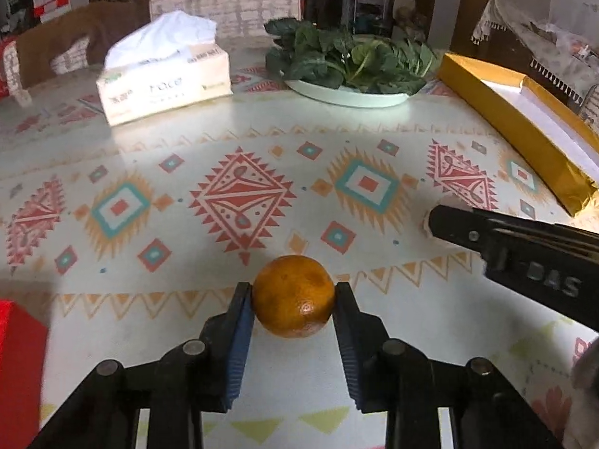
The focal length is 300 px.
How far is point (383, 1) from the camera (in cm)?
287.8
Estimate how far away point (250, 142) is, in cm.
24.2
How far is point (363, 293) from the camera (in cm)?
15.3
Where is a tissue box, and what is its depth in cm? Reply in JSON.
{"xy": [195, 75], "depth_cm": 26.2}
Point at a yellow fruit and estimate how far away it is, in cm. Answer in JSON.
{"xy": [294, 292], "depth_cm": 10.3}
